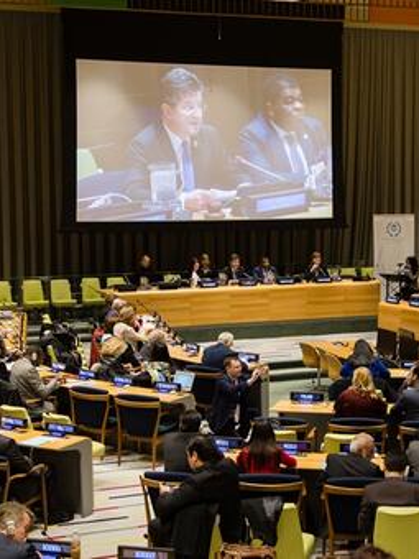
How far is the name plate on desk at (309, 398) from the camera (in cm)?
1185.9
